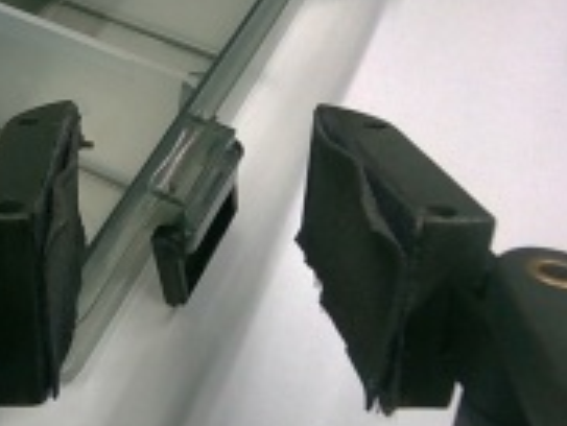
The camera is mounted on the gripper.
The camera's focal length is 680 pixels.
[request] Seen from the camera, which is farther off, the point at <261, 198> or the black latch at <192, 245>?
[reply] The point at <261, 198>.
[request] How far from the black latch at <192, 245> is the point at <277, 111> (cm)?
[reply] 6.6 cm.
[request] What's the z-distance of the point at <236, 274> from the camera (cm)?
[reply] 14.8 cm.
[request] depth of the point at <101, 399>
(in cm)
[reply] 12.7 cm.
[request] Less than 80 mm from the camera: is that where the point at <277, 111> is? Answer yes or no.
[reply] No.
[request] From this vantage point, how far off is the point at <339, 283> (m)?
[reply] 0.090 m.
